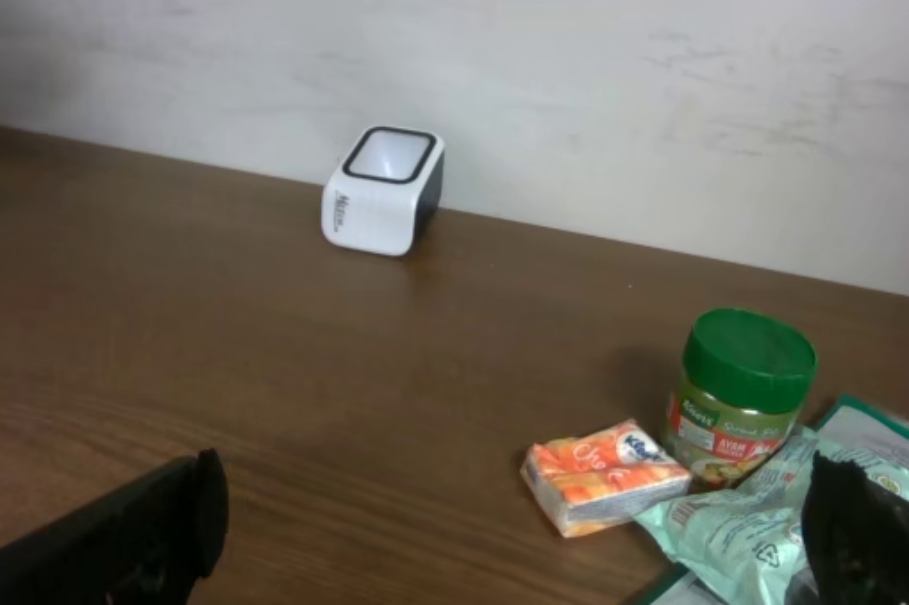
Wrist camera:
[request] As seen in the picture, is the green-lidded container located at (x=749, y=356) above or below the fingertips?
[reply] above
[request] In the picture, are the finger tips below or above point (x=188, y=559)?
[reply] above
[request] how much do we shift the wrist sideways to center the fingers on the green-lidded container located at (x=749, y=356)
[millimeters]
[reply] right: 126
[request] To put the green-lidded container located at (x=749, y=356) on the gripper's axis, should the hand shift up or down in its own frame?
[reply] down
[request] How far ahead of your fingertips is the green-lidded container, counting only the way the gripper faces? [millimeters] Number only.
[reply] 183
